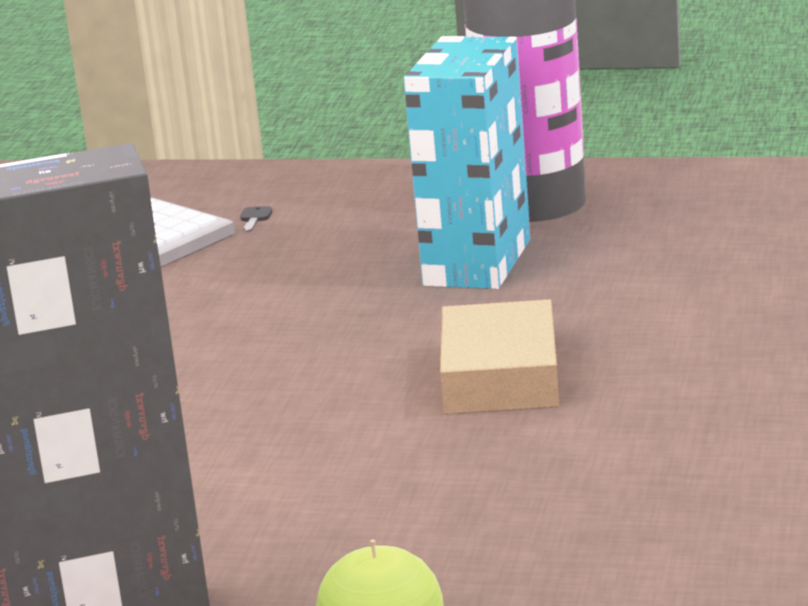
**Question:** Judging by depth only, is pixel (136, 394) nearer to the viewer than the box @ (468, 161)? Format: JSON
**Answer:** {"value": true}

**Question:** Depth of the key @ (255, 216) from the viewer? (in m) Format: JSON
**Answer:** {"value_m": 1.77}

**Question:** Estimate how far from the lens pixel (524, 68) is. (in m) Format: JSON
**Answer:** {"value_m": 1.67}

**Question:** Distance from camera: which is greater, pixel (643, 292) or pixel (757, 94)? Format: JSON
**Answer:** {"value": "pixel (757, 94)"}

